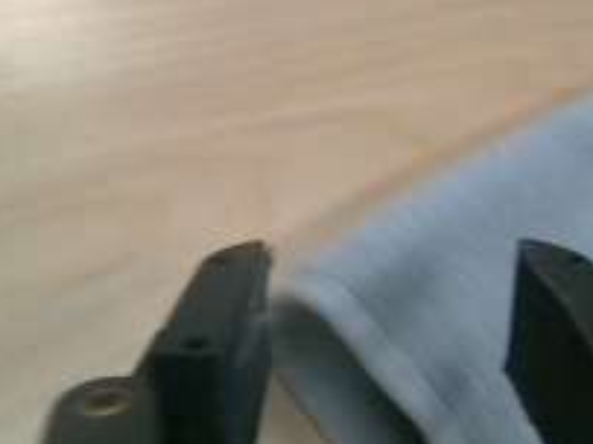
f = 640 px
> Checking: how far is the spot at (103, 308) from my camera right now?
around 12.9 cm
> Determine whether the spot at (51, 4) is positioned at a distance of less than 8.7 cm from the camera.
no
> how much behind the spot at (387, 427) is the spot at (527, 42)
around 13.2 cm
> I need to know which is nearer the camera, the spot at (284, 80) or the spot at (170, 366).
the spot at (170, 366)
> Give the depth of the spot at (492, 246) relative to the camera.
around 16.6 cm
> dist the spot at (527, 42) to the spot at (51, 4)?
around 17.2 cm
